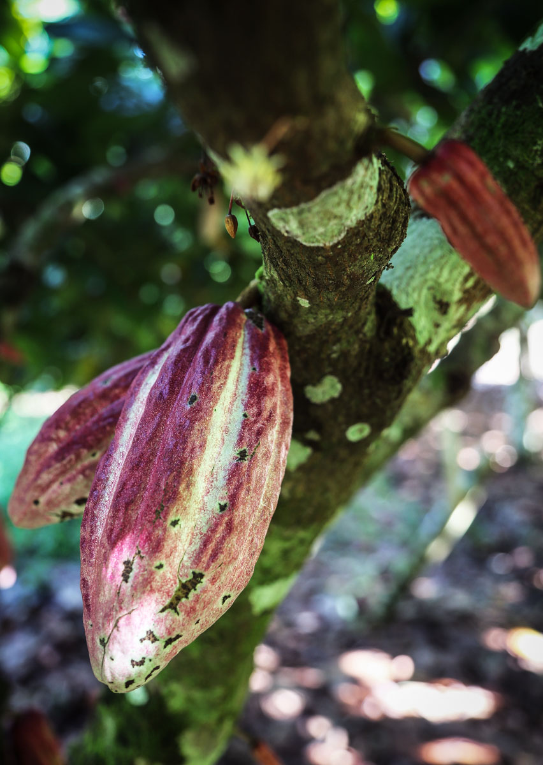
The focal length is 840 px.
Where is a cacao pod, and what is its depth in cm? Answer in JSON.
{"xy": [185, 493], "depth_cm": 37.0}
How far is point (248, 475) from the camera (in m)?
0.378
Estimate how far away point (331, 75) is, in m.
0.280
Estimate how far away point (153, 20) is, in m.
0.264
